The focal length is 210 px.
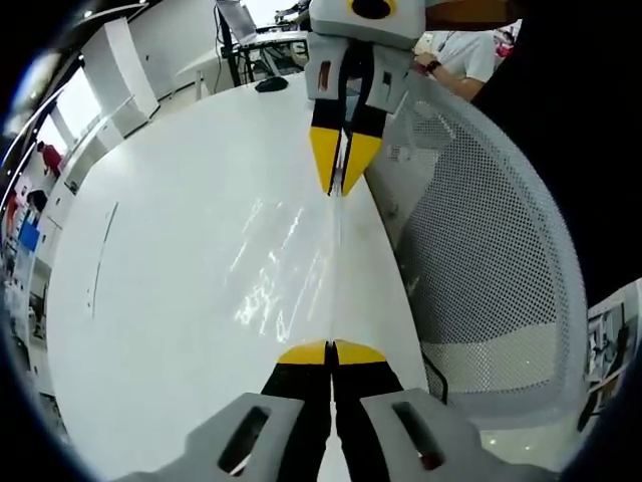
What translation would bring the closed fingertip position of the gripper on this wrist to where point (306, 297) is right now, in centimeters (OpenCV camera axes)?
(-2.0, 1.0, 10.9)

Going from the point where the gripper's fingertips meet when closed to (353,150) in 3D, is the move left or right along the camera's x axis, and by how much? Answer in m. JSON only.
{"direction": "right", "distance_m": 0.021}

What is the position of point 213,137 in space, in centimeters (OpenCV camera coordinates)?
(-26.0, -24.2, 39.6)

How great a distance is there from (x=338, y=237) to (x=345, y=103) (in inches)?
6.44

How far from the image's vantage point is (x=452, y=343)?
0.651 feet

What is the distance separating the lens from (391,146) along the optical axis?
28.9 centimetres

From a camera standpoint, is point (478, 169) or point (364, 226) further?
point (364, 226)

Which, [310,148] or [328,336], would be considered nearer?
[328,336]

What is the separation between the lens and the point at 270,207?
0.291 metres

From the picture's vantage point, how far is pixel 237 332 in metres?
0.216

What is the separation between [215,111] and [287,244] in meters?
0.502

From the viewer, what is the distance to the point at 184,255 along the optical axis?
263 mm

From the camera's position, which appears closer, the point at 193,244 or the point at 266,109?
the point at 193,244

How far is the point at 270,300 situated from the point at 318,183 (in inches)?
7.02

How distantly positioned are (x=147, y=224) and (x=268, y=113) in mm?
353

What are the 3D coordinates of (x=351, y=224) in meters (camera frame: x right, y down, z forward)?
(0.031, -0.024, 0.273)

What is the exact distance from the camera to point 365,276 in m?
0.242

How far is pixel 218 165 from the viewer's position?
1.133 ft

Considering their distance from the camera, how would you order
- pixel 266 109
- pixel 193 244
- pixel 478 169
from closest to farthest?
pixel 478 169
pixel 193 244
pixel 266 109

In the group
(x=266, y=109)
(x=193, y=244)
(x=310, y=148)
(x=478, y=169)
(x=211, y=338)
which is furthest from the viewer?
(x=266, y=109)

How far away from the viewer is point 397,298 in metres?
0.227

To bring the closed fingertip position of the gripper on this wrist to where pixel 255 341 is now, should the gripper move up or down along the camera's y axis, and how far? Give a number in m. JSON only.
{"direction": "down", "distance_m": 0.059}

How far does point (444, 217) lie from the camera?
0.237 m

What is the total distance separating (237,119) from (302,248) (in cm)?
39.0

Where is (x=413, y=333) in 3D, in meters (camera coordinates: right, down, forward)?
(0.095, 0.099, 0.208)

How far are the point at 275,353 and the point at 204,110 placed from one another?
2.204 ft

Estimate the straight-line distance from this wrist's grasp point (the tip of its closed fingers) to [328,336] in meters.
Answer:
0.100
